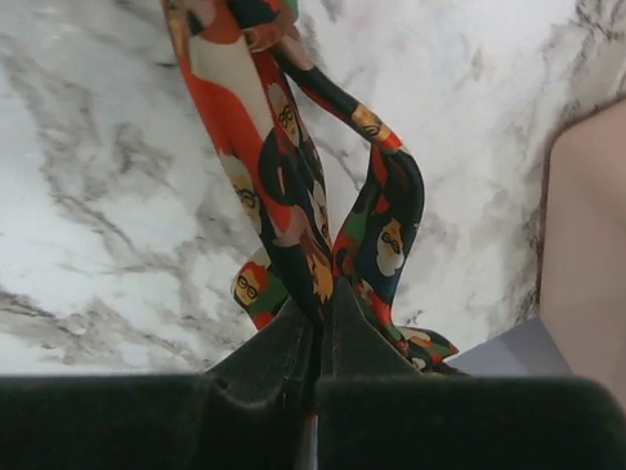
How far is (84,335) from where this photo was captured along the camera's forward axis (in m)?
0.239

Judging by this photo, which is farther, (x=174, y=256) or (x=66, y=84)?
(x=174, y=256)

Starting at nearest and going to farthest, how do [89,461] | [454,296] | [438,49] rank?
1. [89,461]
2. [438,49]
3. [454,296]

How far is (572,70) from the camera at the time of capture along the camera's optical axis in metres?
0.218

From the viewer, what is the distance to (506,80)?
211 mm

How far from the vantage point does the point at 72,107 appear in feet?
0.536

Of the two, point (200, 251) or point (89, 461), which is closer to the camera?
point (89, 461)

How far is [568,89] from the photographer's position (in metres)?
0.226

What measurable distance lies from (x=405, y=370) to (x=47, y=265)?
172 millimetres

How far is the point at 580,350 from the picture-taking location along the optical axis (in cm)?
30.1

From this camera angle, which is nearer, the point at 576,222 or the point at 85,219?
the point at 85,219

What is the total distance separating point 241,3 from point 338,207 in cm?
14.7

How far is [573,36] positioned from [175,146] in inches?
6.69

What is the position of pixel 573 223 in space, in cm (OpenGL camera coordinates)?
(13.1, 0.6, -24.5)

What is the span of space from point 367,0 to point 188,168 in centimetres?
8.8

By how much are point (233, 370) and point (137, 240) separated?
0.141m

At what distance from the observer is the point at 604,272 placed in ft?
0.751

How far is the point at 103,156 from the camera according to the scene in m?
0.179

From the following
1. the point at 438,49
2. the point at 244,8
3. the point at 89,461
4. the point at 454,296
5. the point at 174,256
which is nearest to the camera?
the point at 89,461

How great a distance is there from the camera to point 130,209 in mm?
198

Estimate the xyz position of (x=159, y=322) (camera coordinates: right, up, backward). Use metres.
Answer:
(-0.074, -0.042, -0.250)

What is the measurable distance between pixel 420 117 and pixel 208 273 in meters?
0.118

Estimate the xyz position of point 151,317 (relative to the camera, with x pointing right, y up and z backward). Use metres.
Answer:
(-0.076, -0.039, -0.244)
